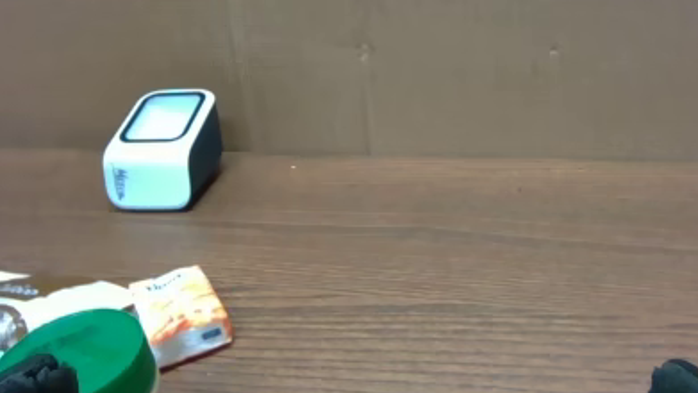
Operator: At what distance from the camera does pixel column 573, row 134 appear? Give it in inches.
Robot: About 23.0 inches.
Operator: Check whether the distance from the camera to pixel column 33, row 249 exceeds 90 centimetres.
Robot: Nope.
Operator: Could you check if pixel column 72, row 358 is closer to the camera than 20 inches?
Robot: Yep.
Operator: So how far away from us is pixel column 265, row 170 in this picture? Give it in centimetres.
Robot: About 64.5 centimetres.
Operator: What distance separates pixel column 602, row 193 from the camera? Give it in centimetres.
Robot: About 52.5 centimetres.
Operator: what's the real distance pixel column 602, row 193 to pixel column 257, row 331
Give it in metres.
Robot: About 0.334 metres.
